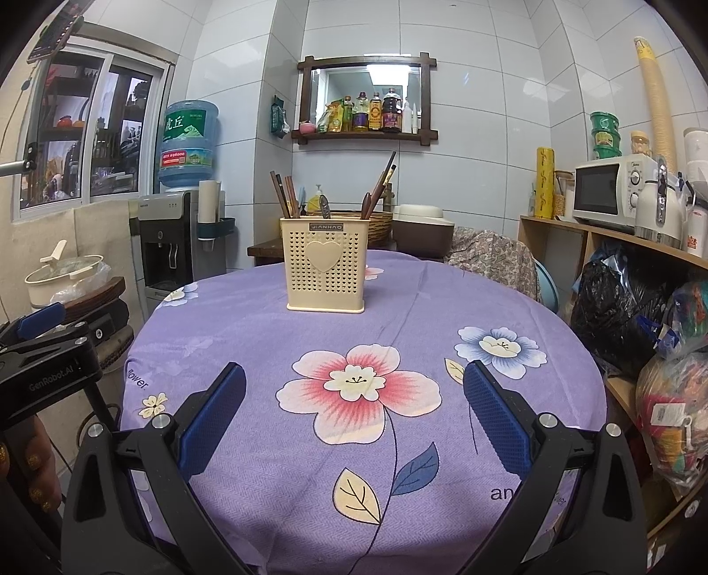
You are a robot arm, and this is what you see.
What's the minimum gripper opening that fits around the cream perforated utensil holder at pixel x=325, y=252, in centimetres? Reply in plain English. The physical width of the cream perforated utensil holder at pixel x=325, y=252 comes out to 13.0 cm.
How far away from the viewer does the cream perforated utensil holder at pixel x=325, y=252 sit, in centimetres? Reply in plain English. Seen from the camera, the cream perforated utensil holder at pixel x=325, y=252 lies at a depth of 42.3 cm.
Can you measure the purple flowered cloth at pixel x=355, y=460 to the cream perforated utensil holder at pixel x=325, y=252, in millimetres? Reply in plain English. A straight line from the purple flowered cloth at pixel x=355, y=460 to the cream perforated utensil holder at pixel x=325, y=252 would be 310 mm long.
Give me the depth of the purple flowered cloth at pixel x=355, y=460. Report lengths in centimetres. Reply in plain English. Relative to the camera, the purple flowered cloth at pixel x=355, y=460 sits at a depth of 18.0 cm.
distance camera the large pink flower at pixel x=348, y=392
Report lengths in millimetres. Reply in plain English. From the viewpoint of this photo, the large pink flower at pixel x=348, y=392 is 263 mm away.
